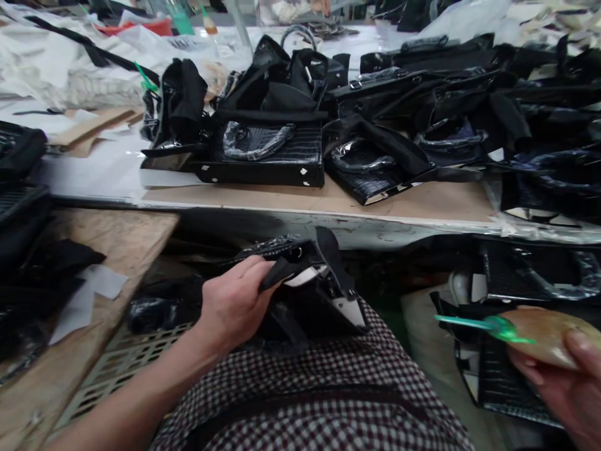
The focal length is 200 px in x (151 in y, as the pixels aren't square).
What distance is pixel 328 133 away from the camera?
14.55 inches

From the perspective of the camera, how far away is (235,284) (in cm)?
19.3

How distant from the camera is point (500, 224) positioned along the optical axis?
0.317 meters

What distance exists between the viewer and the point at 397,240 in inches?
17.45

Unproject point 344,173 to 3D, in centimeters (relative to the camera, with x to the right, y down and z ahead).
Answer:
(9.2, -14.1, 39.4)

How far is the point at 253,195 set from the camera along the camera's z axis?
0.420 metres

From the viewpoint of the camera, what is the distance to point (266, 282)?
19.1 centimetres

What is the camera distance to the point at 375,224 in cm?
37.1

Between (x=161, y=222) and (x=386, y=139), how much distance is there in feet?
1.647

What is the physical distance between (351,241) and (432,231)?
18.8 centimetres

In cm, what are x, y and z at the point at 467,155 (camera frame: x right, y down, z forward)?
(35.3, -19.7, 37.2)

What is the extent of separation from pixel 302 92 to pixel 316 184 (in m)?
0.204

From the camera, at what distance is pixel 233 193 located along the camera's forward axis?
17.04 inches

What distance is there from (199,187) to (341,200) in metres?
0.312

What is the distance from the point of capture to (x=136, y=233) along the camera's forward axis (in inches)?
17.16

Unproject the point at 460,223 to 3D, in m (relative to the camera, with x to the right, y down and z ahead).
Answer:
(0.296, -0.004, 0.330)

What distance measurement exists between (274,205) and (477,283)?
0.474m

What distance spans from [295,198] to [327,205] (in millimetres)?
69
